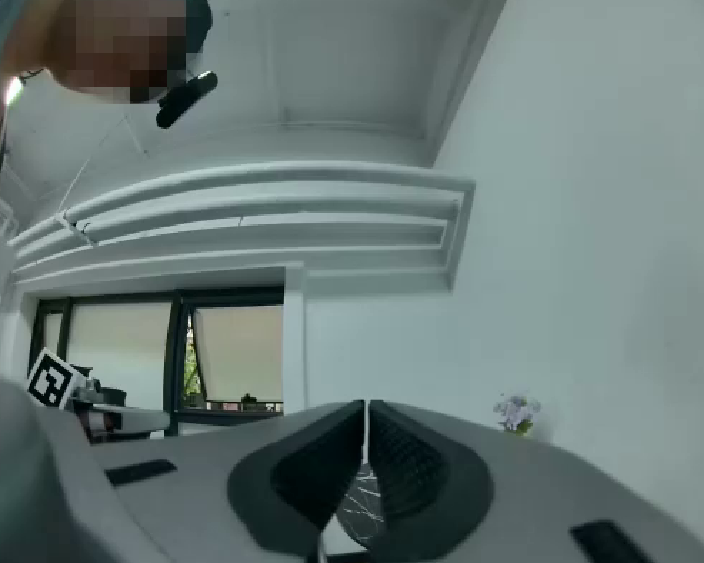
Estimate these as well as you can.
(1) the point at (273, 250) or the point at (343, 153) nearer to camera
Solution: point at (273, 250)
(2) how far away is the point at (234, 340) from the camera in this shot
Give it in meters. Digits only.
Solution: 1.23
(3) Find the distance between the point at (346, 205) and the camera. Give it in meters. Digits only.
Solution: 1.28
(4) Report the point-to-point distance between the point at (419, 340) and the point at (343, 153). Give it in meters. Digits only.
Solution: 1.36
